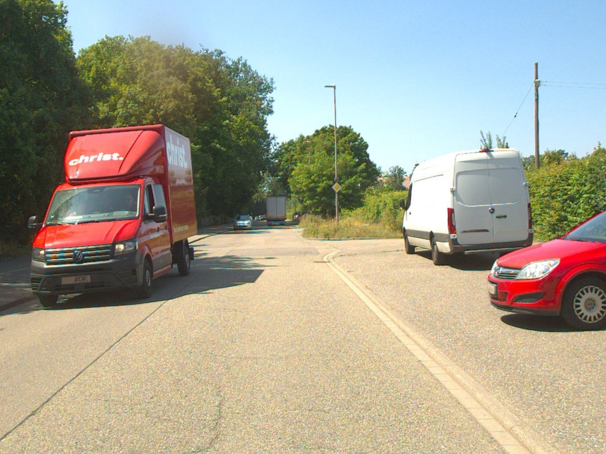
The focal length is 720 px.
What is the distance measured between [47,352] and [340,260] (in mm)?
14539

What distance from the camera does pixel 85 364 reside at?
736 cm

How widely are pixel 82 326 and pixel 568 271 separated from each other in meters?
6.44

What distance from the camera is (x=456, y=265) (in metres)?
17.2

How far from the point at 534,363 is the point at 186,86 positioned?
59592mm

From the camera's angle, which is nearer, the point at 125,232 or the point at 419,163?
the point at 125,232

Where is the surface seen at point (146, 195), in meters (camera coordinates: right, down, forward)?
(-3.07, -0.58, 14.09)

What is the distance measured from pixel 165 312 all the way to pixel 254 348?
3.44 metres

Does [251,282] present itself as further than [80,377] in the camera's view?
Yes

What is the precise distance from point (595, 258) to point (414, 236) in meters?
12.8

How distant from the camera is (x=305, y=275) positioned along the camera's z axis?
16877 mm

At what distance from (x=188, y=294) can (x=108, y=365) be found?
19.7ft

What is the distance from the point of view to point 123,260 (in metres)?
12.8

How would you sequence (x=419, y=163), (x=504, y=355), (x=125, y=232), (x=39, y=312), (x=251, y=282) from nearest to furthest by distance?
(x=504, y=355), (x=39, y=312), (x=125, y=232), (x=251, y=282), (x=419, y=163)

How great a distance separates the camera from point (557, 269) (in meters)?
8.57

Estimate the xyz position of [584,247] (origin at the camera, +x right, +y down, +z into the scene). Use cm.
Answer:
(323, 23, 830)

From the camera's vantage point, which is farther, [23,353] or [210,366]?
[23,353]

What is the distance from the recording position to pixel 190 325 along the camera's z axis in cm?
966

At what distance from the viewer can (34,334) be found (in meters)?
9.63

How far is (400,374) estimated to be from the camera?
6803 mm

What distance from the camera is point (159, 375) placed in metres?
6.73

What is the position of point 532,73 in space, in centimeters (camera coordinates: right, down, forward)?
(1161, -742, 3643)

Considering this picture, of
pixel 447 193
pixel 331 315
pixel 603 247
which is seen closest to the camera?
pixel 603 247
